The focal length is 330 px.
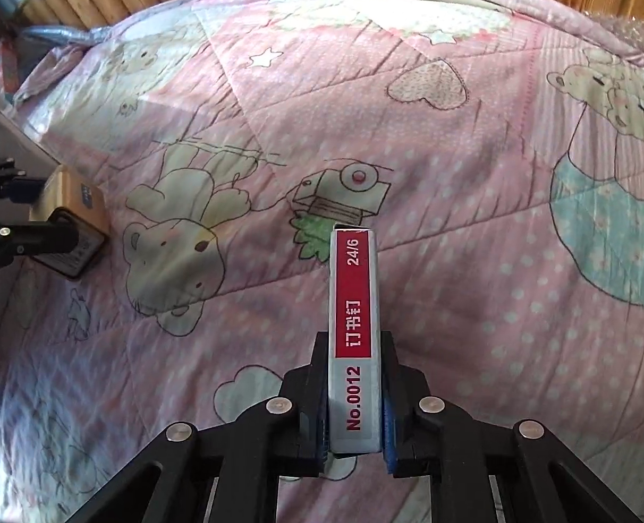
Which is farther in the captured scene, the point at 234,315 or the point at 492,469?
the point at 234,315

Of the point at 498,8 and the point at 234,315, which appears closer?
the point at 234,315

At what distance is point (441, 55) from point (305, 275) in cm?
16.9

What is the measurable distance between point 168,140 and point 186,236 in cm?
8.9

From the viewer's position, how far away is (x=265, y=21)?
0.243 metres

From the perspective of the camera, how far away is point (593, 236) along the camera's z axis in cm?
11.4

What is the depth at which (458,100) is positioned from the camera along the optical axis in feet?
0.520

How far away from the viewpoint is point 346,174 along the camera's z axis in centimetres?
15.7

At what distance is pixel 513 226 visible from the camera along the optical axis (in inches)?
5.00

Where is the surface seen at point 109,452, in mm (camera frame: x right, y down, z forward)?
(-126, 109, 136)

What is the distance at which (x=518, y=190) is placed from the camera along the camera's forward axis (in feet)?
0.432

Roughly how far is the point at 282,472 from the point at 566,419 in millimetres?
111

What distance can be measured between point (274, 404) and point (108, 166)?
244mm

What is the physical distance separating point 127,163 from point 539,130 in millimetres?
278

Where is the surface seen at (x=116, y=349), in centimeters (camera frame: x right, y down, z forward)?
(-11.9, 5.0, 15.7)

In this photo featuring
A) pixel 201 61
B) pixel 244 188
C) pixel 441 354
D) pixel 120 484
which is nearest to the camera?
pixel 120 484

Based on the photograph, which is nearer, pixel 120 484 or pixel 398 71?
pixel 120 484

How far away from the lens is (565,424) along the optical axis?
0.304 feet

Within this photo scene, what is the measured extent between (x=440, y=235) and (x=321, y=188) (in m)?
0.061

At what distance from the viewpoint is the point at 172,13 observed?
0.305 metres

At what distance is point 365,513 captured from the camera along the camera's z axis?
0.333ft

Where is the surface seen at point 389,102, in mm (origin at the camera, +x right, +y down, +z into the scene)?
(37, -91, 168)

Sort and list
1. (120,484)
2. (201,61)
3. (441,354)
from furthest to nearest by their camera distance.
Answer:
(201,61), (441,354), (120,484)
